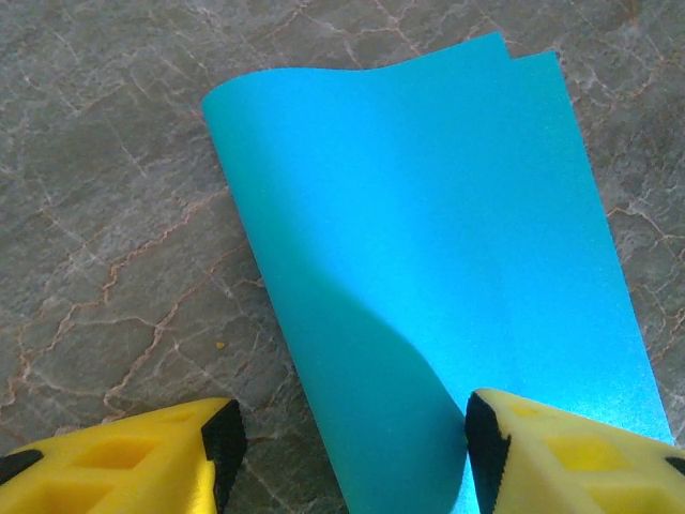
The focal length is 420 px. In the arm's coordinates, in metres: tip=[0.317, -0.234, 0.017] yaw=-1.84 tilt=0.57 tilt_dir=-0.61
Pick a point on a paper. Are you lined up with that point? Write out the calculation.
Paper: at (420, 208)
Spot straight below the gripper: (342, 413)
Offset right in the picture ≈ 0.019 m
Offset up in the picture ≈ 0.047 m
Picture right, in the arm's axes = (cos(yaw), sin(yaw)) = (cos(-1.84), sin(-1.84)) = (-0.266, -0.964)
Picture up, in the arm's axes = (-sin(yaw), cos(yaw)) = (0.964, -0.266)
Move = offset right * picture right + offset up * picture up = 0.019 * (-0.266, -0.964) + 0.047 * (0.964, -0.266) = (0.040, -0.031) m
Target = tip + move = (0.317, -0.234) + (0.040, -0.031) = (0.357, -0.265) m
Length of the move = sqrt(0.040^2 + (-0.031)^2) = 0.051 m
Lined up (within 0.02 m)? 0.051 >= 0.02, so no
